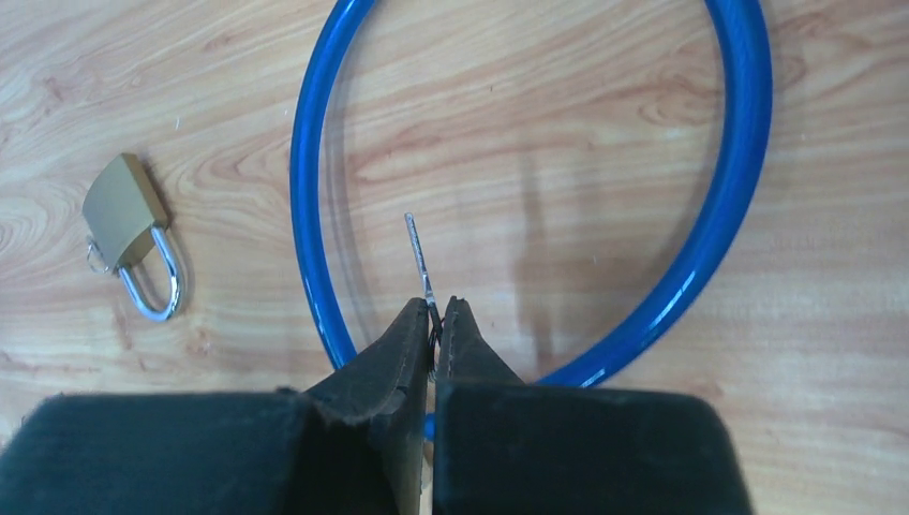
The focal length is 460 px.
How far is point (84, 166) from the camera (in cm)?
32.7
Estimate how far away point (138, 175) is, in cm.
28.0
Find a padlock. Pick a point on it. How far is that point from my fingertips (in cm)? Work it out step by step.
Where the fingertips would meet: pixel (431, 310), depth ≈ 14.9 cm
Padlock: pixel (124, 214), depth ≈ 28.3 cm
Forward = object depth - fingertip depth = 28.3 - 14.9 = 13.4 cm
Right of the fingertips ≈ -19.6 cm
Down from the fingertips ≈ -4.3 cm
Total distance = √(forward² + right² + down²) = √(13.4² + (-19.6)² + (-4.3)²) = 24.1 cm
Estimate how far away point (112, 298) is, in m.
0.331
